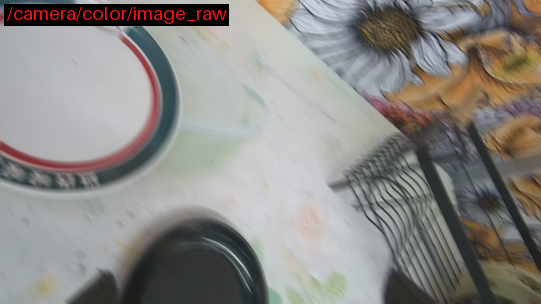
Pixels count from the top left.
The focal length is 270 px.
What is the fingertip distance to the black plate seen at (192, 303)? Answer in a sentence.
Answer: The black plate seen at (192, 303) is 7.6 inches away.
